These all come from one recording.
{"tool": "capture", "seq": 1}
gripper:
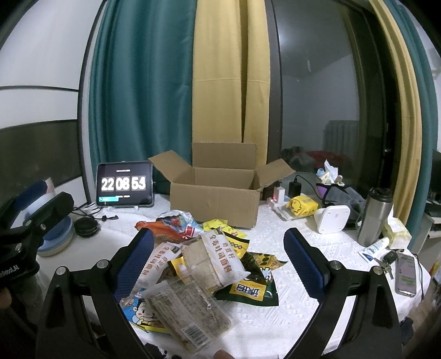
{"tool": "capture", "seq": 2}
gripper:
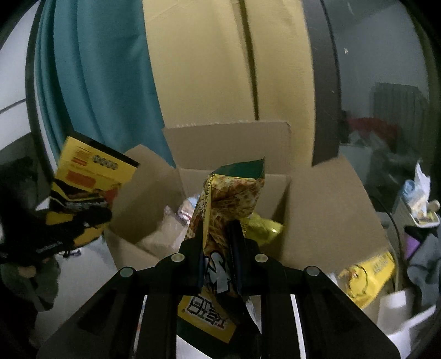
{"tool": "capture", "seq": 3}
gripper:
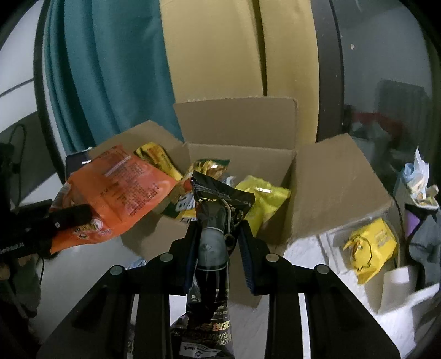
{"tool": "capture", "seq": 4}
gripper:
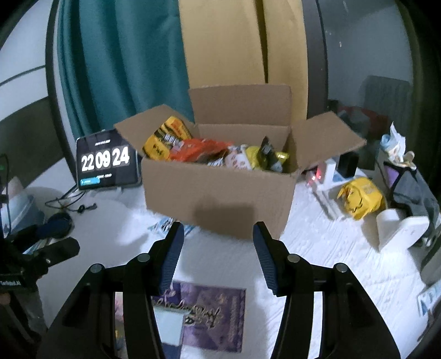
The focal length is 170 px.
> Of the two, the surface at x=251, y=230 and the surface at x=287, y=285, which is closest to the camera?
the surface at x=287, y=285
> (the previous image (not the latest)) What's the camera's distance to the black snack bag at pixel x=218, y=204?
approx. 0.110 meters
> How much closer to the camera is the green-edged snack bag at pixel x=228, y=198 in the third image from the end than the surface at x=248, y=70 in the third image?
0.147 meters
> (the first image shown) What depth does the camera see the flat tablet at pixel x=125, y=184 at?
approx. 0.592 meters
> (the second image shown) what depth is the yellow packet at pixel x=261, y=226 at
approx. 0.248 meters
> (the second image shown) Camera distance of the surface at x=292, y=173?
approx. 0.302 meters
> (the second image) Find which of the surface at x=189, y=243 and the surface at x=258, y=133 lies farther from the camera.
the surface at x=258, y=133
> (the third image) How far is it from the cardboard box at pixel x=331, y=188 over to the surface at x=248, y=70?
approx. 0.231 meters
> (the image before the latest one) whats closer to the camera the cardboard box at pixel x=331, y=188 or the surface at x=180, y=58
the cardboard box at pixel x=331, y=188
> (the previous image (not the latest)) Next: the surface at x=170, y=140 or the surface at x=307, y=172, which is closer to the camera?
the surface at x=307, y=172
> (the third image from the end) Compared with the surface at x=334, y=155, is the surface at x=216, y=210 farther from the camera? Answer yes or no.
no
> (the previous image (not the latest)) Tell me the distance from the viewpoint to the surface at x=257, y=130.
approx. 0.324 meters
